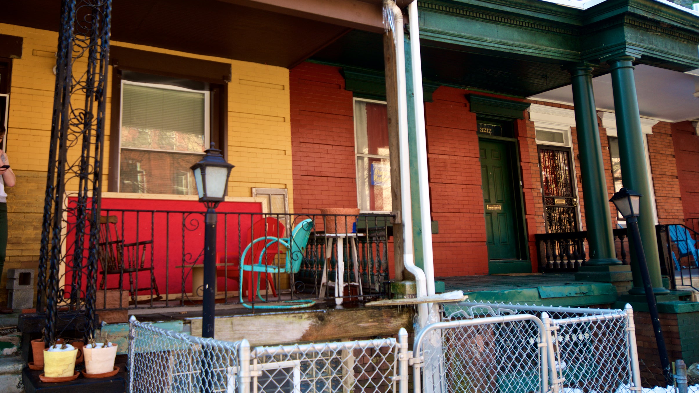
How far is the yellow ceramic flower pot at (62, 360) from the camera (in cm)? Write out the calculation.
Edge pixels: (43, 351), (77, 351)
True size: about 20.5 cm
Apparent size = 77 - 43 = 34 px
Focal length: about 580 px
Distance = focal length * true size / apparent size = 580 * 20.5 / 34 = 349.7 cm
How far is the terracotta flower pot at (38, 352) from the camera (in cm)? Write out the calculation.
Edge pixels: (37, 339), (40, 369)
True size: about 19.9 cm
Apparent size = sqrt((40 - 37)^2 + (369 - 339)^2) = 30 px
Distance = focal length * true size / apparent size = 580 * 19.9 / 30 = 384.7 cm
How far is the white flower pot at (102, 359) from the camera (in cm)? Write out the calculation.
Edge pixels: (82, 352), (116, 352)
True size: about 20.7 cm
Apparent size = 116 - 82 = 34 px
Distance = focal length * true size / apparent size = 580 * 20.7 / 34 = 353.1 cm
